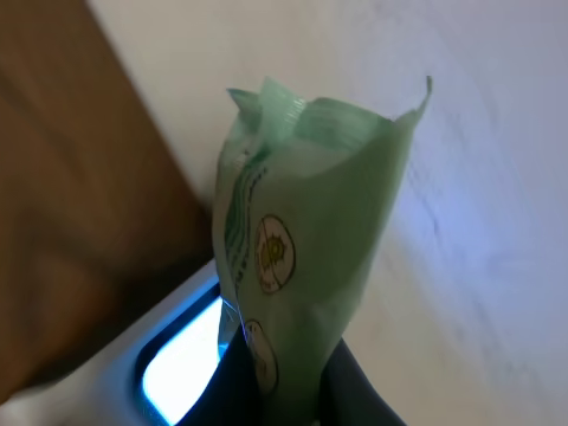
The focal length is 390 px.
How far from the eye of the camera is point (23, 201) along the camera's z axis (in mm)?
177

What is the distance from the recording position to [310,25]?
0.180 metres

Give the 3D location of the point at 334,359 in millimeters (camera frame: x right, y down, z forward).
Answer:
(9, 27, 71)

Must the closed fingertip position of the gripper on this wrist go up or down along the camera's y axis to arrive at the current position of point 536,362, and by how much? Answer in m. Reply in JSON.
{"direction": "down", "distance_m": 0.043}

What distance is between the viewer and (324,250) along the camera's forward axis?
0.219 ft

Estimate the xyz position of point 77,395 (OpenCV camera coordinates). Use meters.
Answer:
(-0.066, 0.058, 0.121)

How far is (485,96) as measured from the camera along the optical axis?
160mm

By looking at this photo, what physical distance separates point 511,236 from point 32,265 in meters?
0.222

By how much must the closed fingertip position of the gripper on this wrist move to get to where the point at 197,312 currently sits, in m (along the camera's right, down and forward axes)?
(-0.031, 0.003, 0.049)

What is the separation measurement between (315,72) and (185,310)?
126mm

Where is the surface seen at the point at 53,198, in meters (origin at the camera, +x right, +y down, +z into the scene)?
(-0.115, -0.007, 0.189)

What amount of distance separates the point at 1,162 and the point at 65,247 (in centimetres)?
4.8

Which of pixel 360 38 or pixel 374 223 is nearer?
pixel 374 223

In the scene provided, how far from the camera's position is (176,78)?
22.7 cm

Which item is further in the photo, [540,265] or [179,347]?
[540,265]

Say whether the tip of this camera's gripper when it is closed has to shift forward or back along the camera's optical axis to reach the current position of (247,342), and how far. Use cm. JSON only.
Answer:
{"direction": "back", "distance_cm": 1.8}

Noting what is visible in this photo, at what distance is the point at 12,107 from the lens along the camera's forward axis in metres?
0.184

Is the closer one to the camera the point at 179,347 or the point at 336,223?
the point at 336,223

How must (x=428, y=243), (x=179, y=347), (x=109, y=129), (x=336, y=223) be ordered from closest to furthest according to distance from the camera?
(x=336, y=223)
(x=179, y=347)
(x=428, y=243)
(x=109, y=129)

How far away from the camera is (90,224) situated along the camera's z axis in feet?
0.657

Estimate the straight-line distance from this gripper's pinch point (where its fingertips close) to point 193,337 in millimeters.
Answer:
61

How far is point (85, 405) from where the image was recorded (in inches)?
4.80

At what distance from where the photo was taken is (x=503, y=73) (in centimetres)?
15.4

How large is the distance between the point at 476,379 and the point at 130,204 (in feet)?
0.734

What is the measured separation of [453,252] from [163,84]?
191 millimetres

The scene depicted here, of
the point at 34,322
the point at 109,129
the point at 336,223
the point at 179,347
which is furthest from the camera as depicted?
the point at 109,129

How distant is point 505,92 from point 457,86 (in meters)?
0.019
